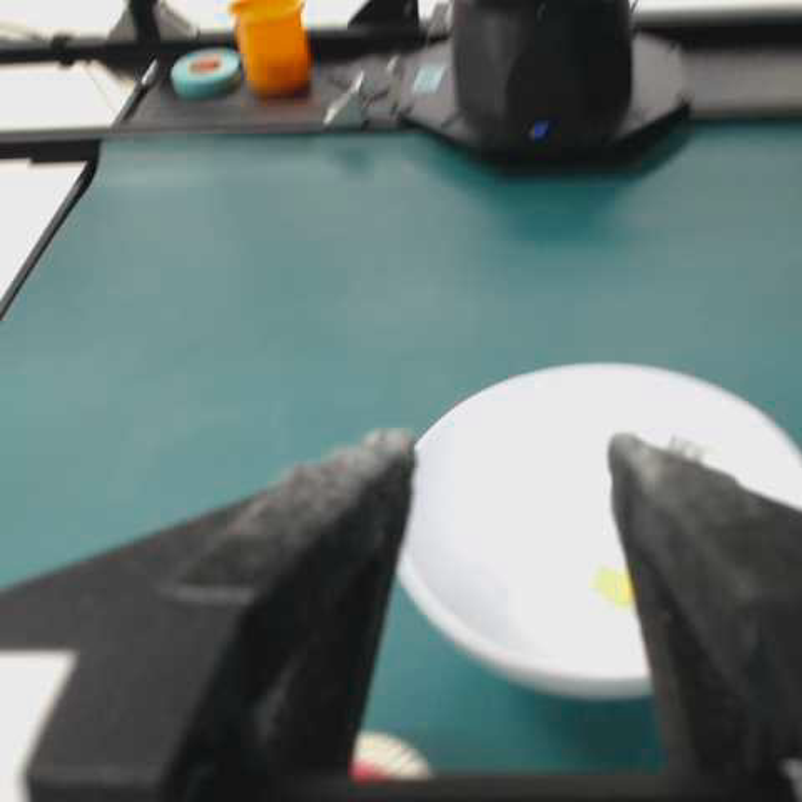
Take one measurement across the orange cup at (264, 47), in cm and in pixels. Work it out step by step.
Real size ≈ 5.1 cm
Endpoints: (239, 52), (308, 41)
Size in pixels = √((308 − 239)² + (52 − 41)²) = 70 px
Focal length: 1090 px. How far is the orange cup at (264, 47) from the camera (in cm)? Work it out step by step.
Distance = focal length × real size ÷ size in pixels = 1090 × 5.1 ÷ 70 = 79.4 cm
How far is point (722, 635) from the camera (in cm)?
10.1
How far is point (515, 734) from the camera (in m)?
0.39
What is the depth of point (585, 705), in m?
0.40
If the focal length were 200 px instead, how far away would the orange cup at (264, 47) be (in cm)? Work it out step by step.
Distance = focal length × real size ÷ size in pixels = 200 × 5.1 ÷ 70 = 14.6 cm
